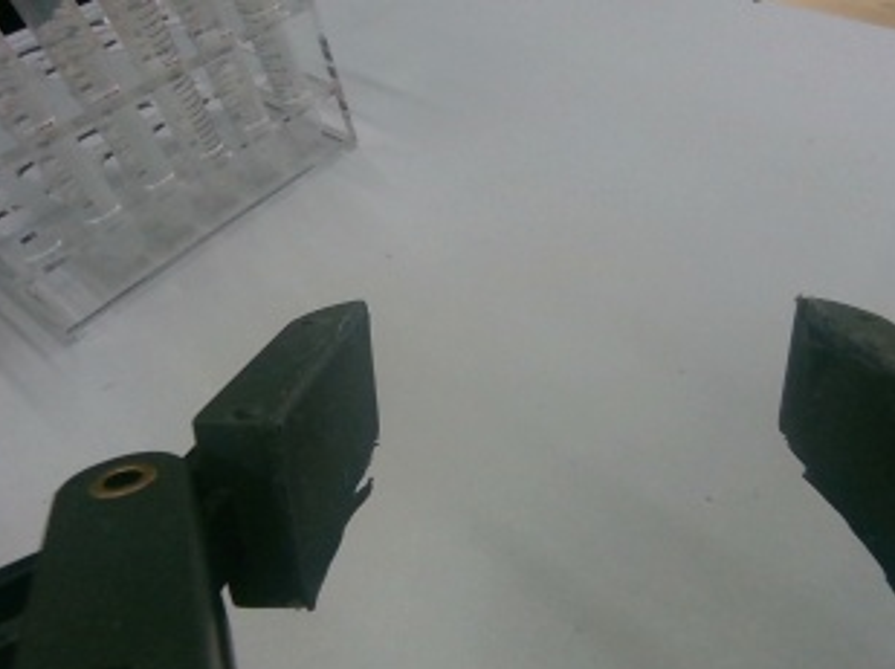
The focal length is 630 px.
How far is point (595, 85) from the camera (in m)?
0.33
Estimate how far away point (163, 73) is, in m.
0.23
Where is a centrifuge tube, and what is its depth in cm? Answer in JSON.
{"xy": [21, 105], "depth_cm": 21.2}
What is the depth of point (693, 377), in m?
0.21
